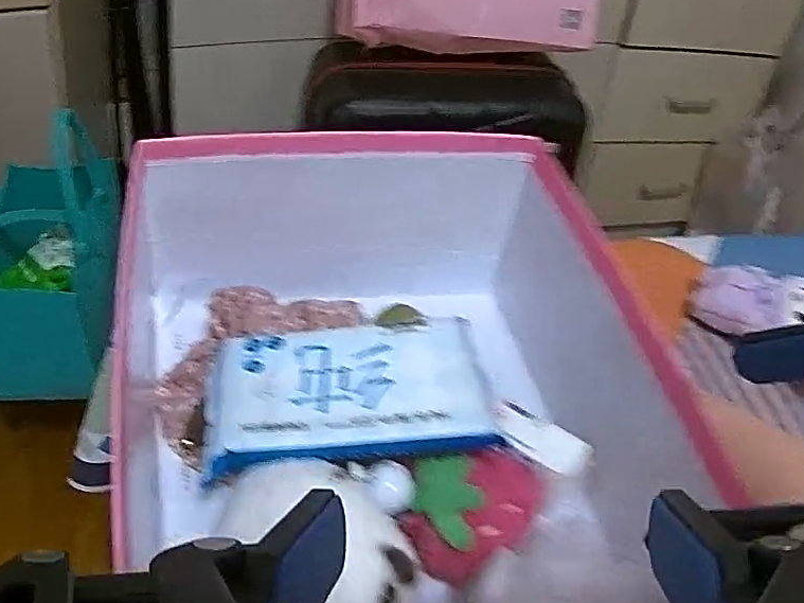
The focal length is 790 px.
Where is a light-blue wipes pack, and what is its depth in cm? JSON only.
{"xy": [354, 400], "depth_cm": 32.2}
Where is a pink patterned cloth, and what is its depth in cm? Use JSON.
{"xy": [258, 315], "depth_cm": 36.2}
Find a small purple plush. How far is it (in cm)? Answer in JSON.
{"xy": [767, 304], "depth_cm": 46.6}
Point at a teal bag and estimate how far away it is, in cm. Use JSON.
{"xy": [31, 294], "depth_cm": 79.8}
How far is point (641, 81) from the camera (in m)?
1.268
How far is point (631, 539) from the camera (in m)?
0.322
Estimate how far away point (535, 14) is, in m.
0.946
